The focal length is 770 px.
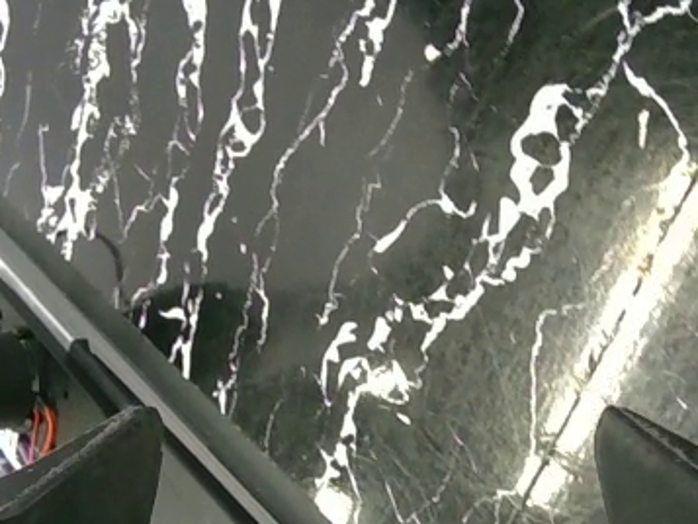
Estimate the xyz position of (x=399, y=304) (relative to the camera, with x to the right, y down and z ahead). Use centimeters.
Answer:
(2.0, 1.7, 30.4)

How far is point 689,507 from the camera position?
0.327 feet

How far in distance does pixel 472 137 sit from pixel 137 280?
9.04 inches

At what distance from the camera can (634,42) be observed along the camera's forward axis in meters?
0.240

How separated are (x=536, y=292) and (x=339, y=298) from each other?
0.095 m

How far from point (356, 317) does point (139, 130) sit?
187 millimetres

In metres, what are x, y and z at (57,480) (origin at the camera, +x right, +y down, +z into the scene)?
(-0.040, 0.030, 0.105)

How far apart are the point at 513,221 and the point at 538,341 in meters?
0.043

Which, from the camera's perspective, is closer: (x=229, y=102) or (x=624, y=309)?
(x=624, y=309)

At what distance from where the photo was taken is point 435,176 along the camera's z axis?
29.3cm

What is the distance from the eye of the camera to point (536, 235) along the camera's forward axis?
0.861 ft

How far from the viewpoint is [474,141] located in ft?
0.922

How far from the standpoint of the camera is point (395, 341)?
30.5 cm

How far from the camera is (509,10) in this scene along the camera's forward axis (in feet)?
0.891

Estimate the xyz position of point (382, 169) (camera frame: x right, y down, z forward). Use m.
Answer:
(0.014, -0.037, 0.311)

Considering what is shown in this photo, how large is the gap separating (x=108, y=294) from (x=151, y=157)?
89mm

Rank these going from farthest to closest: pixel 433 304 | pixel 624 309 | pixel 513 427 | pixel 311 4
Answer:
1. pixel 311 4
2. pixel 433 304
3. pixel 513 427
4. pixel 624 309

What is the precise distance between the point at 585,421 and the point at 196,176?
0.234 metres

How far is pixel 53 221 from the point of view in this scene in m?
0.500

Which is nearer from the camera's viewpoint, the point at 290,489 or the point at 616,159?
the point at 616,159

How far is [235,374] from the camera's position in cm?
37.5

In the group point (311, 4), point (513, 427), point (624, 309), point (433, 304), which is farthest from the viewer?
point (311, 4)

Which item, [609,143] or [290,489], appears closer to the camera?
[609,143]
